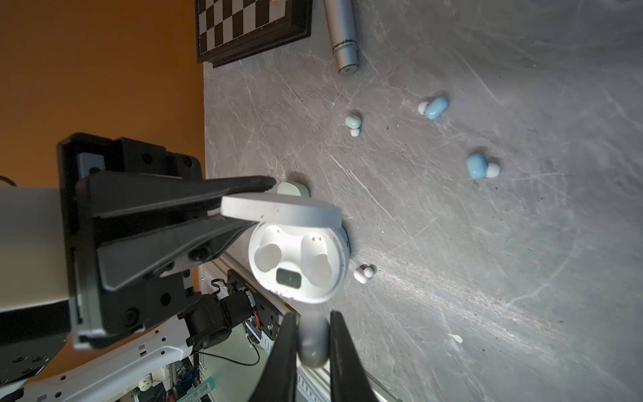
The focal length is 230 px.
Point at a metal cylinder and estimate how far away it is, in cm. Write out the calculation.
Location: (342, 34)
Edges: (330, 38), (356, 34)
Size in pixels = √((356 − 330)² + (38 − 34)²) = 26 px
True size ≈ 3.0 cm
Depth = focal length × true size / size in pixels = 230 × 3.0 / 26 = 26.5 cm
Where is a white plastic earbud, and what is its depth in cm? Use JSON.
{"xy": [313, 342], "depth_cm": 8.4}
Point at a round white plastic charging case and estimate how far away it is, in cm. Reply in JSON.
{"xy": [299, 265], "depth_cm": 11.8}
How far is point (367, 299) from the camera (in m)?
0.313
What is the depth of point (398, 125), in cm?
26.0
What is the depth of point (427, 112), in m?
0.227
